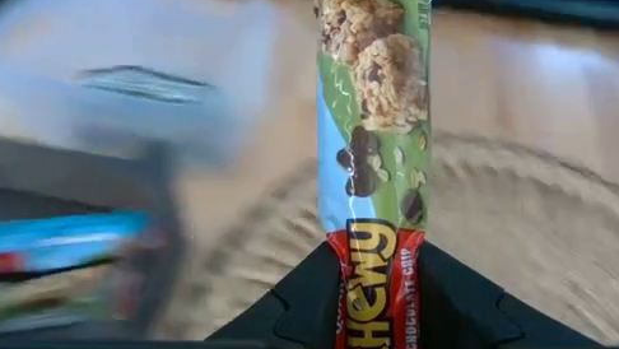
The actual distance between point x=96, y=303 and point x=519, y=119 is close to 35.6 centimeters.
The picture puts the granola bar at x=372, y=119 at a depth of 9.3 centimeters.
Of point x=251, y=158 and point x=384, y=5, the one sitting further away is point x=251, y=158.
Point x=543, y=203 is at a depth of 29.4 centimeters.
